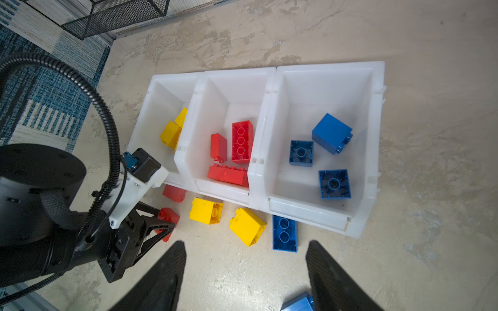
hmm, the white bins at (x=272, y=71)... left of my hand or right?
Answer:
right
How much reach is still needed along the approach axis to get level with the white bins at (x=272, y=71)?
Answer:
~19.8 cm
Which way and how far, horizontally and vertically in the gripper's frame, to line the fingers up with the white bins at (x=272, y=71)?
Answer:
3.4 cm to the right / 7.6 cm up
